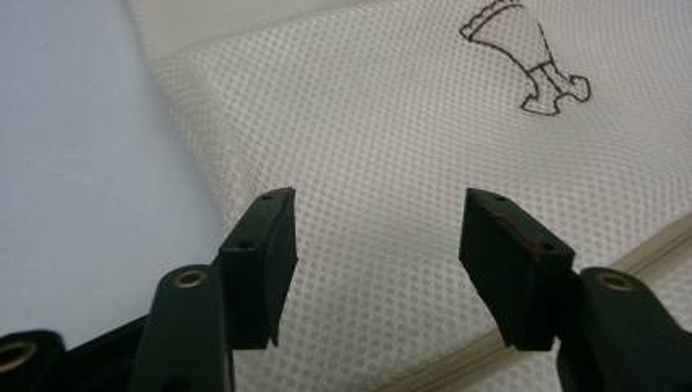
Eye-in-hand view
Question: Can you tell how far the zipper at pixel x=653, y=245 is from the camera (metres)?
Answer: approximately 0.145 m

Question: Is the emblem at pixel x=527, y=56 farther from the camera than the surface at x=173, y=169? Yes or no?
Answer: yes

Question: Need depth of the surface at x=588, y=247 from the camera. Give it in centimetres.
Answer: approximately 14.0 cm

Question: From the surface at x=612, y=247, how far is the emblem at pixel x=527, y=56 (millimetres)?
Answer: approximately 118 mm

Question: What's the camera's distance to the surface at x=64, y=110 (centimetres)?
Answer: approximately 19.2 cm

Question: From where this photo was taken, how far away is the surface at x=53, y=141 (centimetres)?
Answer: approximately 18.1 cm

